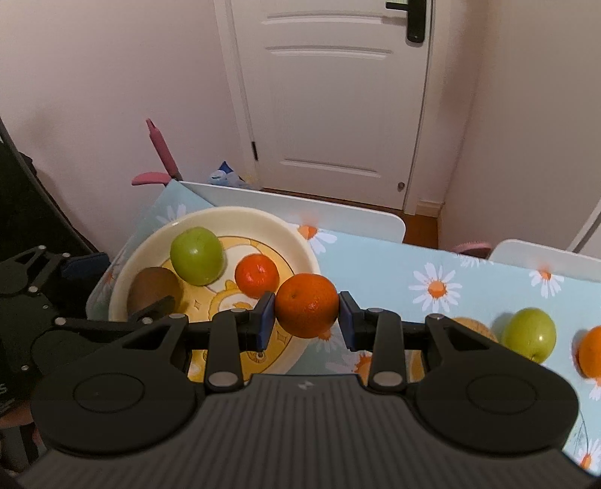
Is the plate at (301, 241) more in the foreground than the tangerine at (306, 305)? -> nope
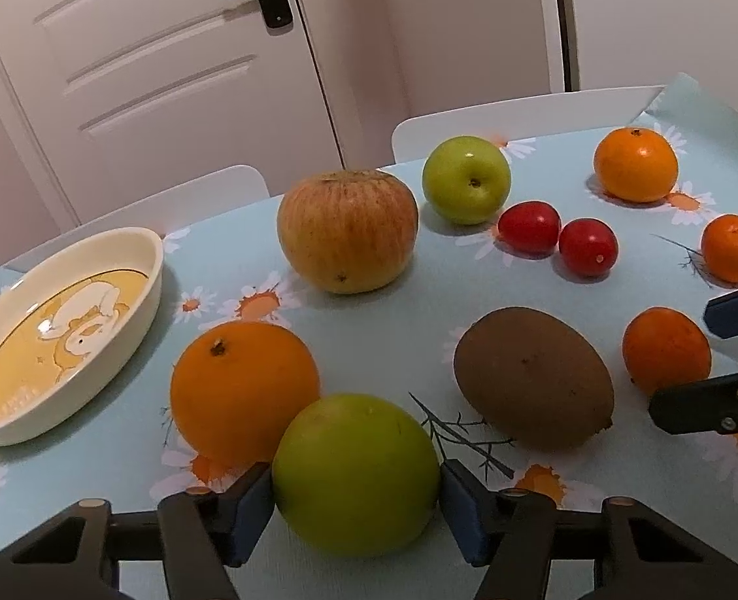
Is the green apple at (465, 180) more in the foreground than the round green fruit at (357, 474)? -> nope
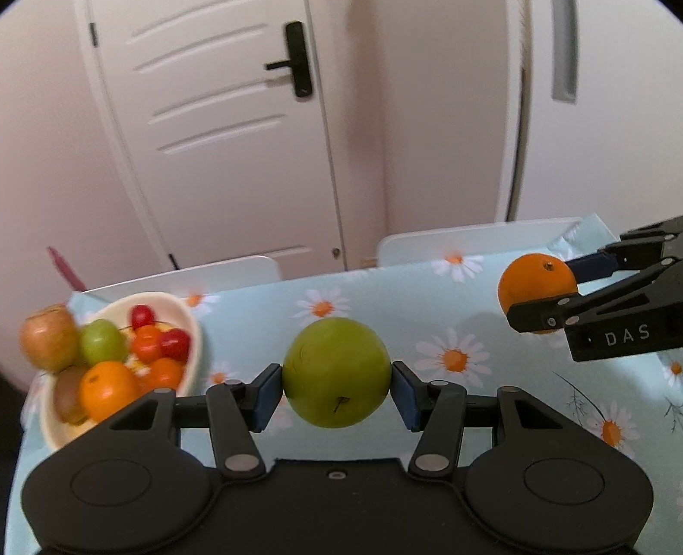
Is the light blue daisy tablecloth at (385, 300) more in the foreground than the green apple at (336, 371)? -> nope
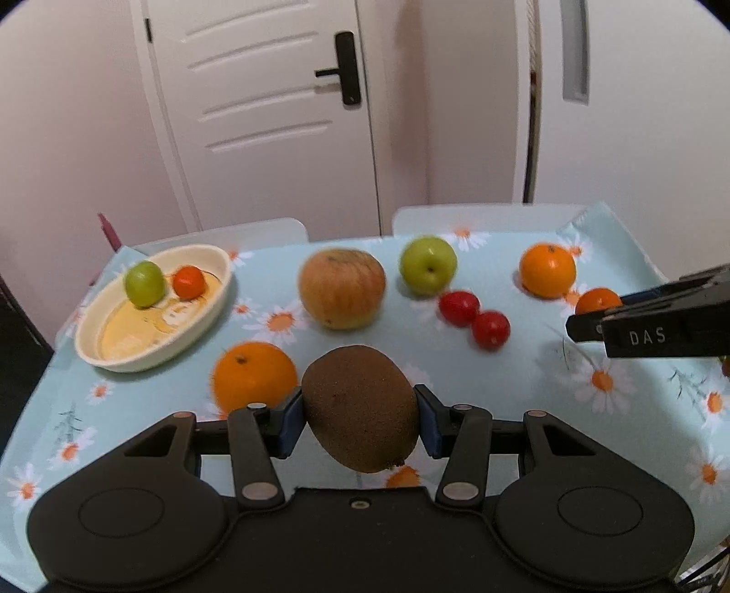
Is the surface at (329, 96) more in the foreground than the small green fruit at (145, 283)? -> nope
